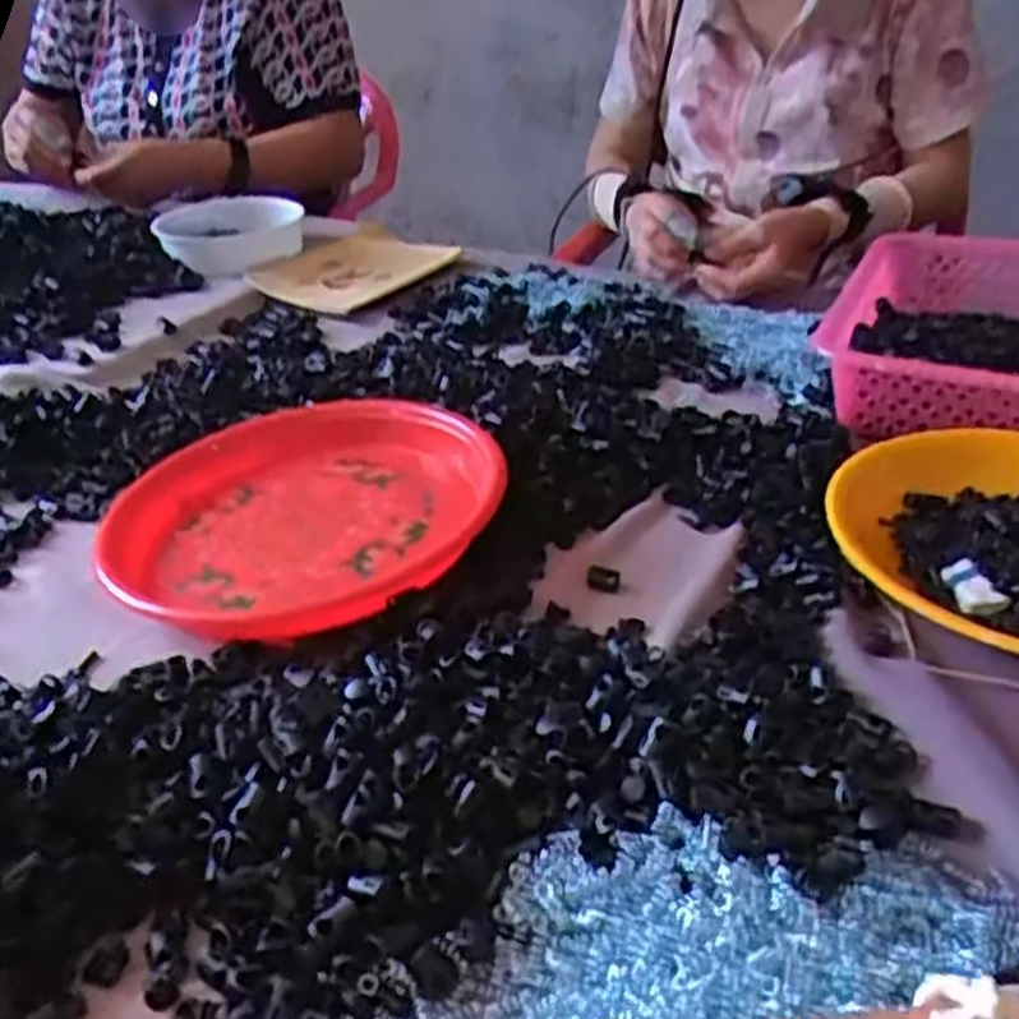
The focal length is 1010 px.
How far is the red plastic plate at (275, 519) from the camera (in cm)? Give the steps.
Endpoints: (95, 575), (505, 458)
Actual size ≈ 27.3 cm
Size in the image = √((505 - 95)² + (575 - 458)²) = 426 px
Depth = focal length × actual size / size in the image = 1010 × 27.3 / 426 = 64.7 cm
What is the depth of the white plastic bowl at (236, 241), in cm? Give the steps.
Endpoints: (151, 233), (304, 216)
Actual size ≈ 17.0 cm
Size in the image = √((304 - 151)² + (233 - 216)²) = 154 px
Depth = focal length × actual size / size in the image = 1010 × 17.0 / 154 = 111.5 cm
